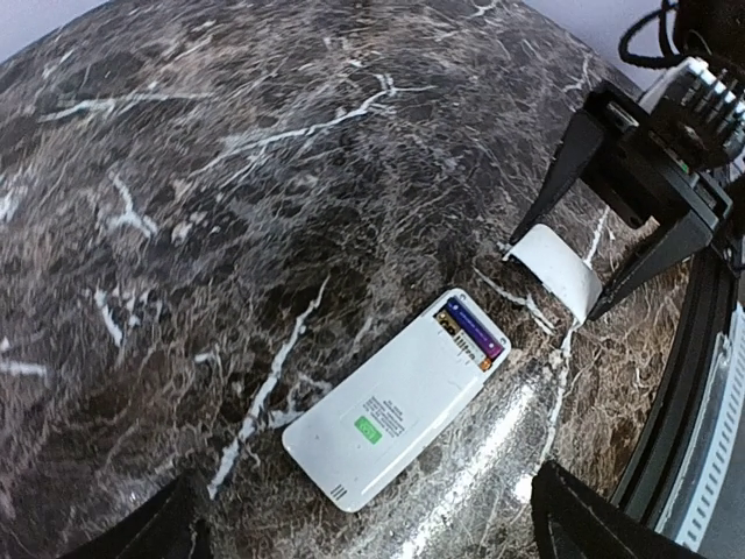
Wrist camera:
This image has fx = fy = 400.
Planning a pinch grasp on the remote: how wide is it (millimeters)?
53
